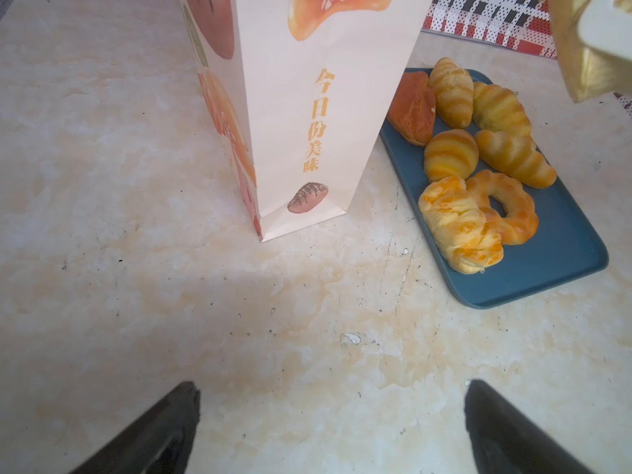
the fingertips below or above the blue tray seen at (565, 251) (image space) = Below
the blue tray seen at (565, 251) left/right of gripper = Right
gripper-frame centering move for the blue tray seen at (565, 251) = Right 0.329 m and down 0.096 m
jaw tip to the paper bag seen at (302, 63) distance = 0.155 m
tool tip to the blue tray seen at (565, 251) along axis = 0.269 m
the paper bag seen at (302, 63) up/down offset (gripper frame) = Up 0.102 m
